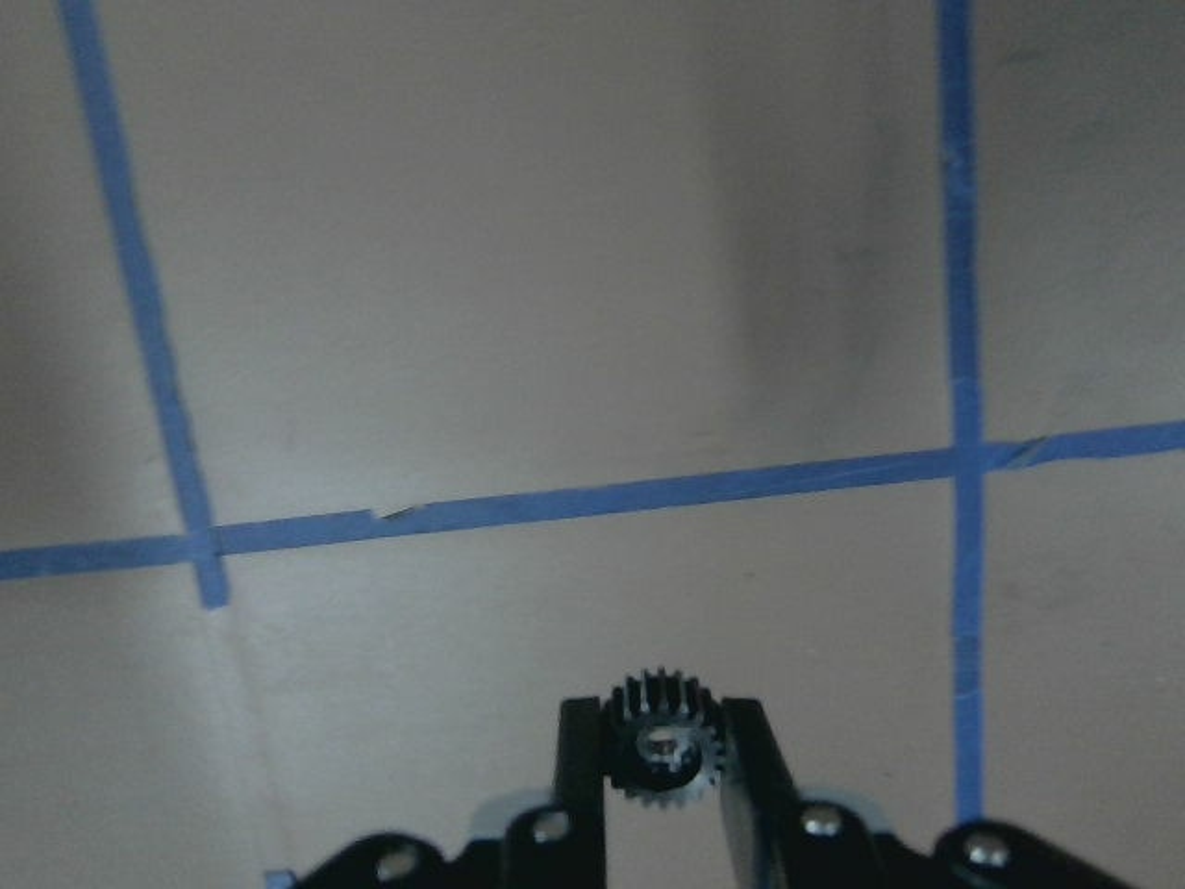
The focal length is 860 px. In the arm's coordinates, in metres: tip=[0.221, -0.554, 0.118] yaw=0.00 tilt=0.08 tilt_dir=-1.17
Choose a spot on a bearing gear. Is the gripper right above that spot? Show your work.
Bearing gear: at (663, 745)
Where the gripper would land: (621, 551)
Error right in the image ≈ -0.001 m
Error up in the image ≈ 0.012 m, ignoring height (the point only appears below the landing spot because of the viewpoint)
Image right, in the arm's axes = (cos(yaw), sin(yaw)) = (cos(0.00), sin(0.00)) = (1.000, 0.000)
Image up, in the arm's axes = (-sin(yaw), cos(yaw)) = (0.000, 1.000)
Move = error right × image right + error up × image up = -0.001 × (1.000, 0.000) + 0.012 × (0.000, 1.000) = (-0.001, 0.012) m
New position = tip + move = (0.221, -0.554) + (-0.001, 0.012) = (0.220, -0.542) m
Length of the move = √((-0.001)² + 0.012²) = 0.012 m
Lined up (within 0.02 m)? 0.012 < 0.02, so yes
